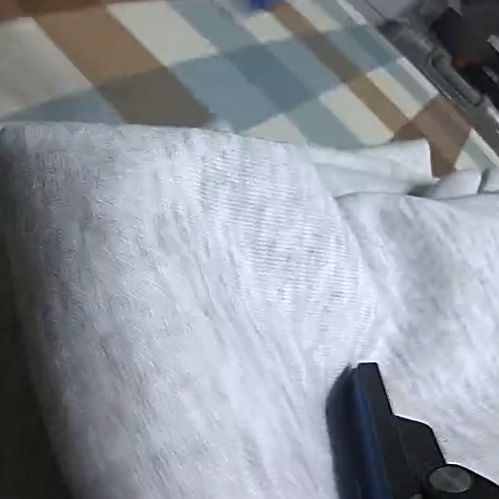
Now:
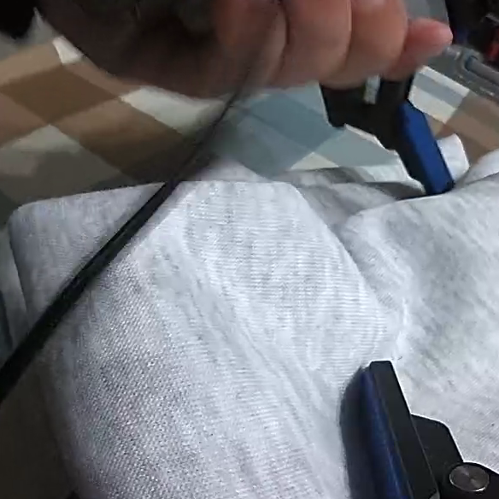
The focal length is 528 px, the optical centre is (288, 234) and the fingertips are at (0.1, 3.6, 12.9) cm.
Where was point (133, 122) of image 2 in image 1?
[115, 38]
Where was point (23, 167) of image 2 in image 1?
out of view
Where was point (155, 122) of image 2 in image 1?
[138, 43]
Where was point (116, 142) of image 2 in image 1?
[94, 54]
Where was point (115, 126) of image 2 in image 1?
[97, 38]
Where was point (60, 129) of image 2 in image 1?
[42, 28]
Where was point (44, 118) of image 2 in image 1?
[25, 9]
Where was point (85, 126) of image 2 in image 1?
[67, 30]
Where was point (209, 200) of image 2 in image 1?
[224, 154]
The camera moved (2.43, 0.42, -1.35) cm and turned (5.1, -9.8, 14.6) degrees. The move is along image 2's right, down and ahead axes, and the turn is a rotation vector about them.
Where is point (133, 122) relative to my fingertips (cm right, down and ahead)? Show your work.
Match in image 1: (115, 38)
Lens distortion: too large to triangulate
Depth by eye ~ 31.6 cm
Right of the camera ~ -9.7 cm
Down from the camera ~ -7.0 cm
From the fingertips = (right, down, depth) - fingertips = (-9.7, -7.0, 31.6) - (0.1, 3.6, 12.9) = (-9.8, -10.6, 18.7) cm
Is that point where the fingertips would close? no
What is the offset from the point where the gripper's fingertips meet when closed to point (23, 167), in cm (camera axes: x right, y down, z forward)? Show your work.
Match in image 1: out of view, so can't triangulate
Depth by eye ~ 25.2 cm
Right of the camera ~ -14.0 cm
Down from the camera ~ -3.5 cm
From the fingertips = (right, down, depth) - fingertips = (-14.0, -3.5, 25.2) - (0.1, 3.6, 12.9) = (-14.1, -7.1, 12.3) cm
Is that point where the fingertips would close? no
